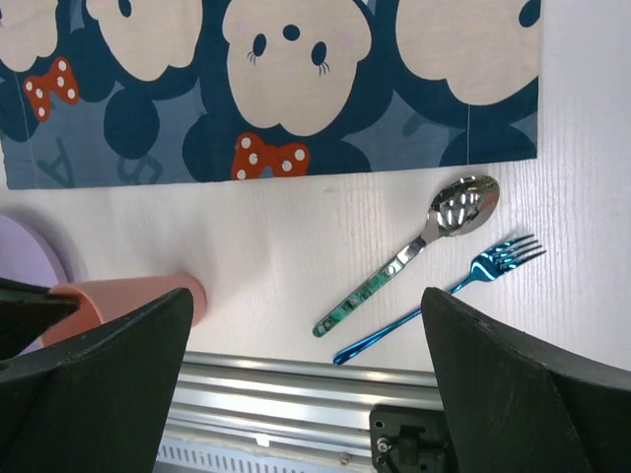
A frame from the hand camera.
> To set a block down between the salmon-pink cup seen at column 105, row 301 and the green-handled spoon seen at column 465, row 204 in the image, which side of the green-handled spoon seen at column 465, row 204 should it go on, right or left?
Left
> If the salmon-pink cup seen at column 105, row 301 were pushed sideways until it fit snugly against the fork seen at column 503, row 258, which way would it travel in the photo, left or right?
Right
